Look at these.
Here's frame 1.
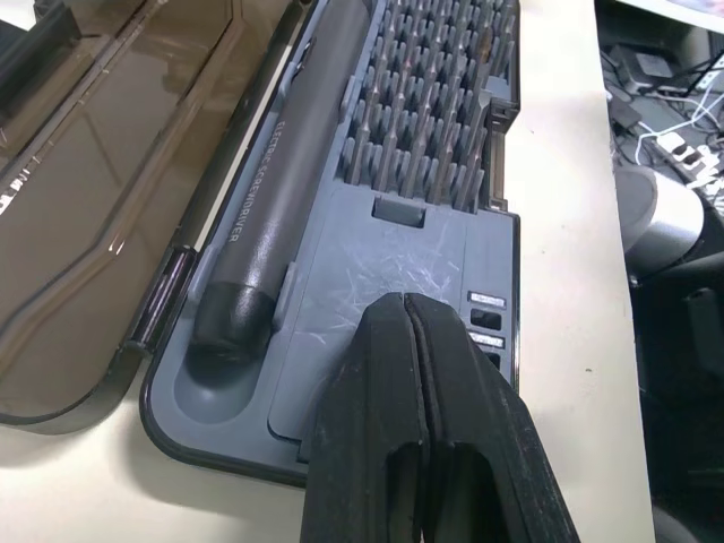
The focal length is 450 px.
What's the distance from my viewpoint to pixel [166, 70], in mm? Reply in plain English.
In this image, the depth of pixel [166, 70] is roughly 151 mm.
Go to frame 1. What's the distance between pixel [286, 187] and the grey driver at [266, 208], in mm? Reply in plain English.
The grey driver at [266, 208] lies at a distance from pixel [286, 187] of about 9 mm.
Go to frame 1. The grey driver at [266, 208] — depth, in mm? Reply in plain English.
In camera coordinates, the grey driver at [266, 208] has a depth of 108 mm.
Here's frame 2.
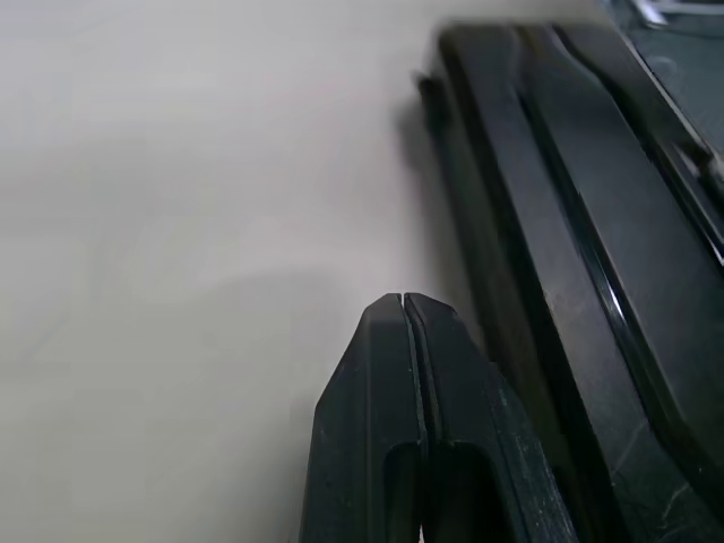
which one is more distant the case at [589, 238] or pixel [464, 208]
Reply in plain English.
Seen from the camera, of the case at [589, 238] and pixel [464, 208] the further one is pixel [464, 208].
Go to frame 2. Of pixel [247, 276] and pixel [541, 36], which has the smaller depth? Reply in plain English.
Between pixel [247, 276] and pixel [541, 36], the one more in the foreground is pixel [247, 276].
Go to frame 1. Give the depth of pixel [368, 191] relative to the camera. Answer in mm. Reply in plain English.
The distance between the lens and pixel [368, 191] is 126 mm.
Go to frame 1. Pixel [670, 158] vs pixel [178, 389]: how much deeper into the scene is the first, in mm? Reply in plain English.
Along the viewing axis, pixel [670, 158] lies beyond pixel [178, 389] by 886 mm.
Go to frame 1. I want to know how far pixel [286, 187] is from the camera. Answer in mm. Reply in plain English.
From the lens, pixel [286, 187] is about 113 mm away.
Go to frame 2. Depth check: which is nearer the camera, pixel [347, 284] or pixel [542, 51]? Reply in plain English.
Comparing pixel [347, 284] and pixel [542, 51], the smaller distance from the camera belongs to pixel [347, 284].
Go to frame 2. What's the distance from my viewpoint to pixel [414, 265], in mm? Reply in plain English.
The camera is separated from pixel [414, 265] by 140 mm.
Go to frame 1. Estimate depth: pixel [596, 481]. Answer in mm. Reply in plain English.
Pixel [596, 481] appears at a camera distance of 110 mm.
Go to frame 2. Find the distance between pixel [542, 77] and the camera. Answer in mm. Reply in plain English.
The z-distance from the camera to pixel [542, 77] is 149 mm.
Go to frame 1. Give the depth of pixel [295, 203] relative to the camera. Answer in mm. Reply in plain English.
Along the camera's viewing axis, pixel [295, 203] is 112 mm out.
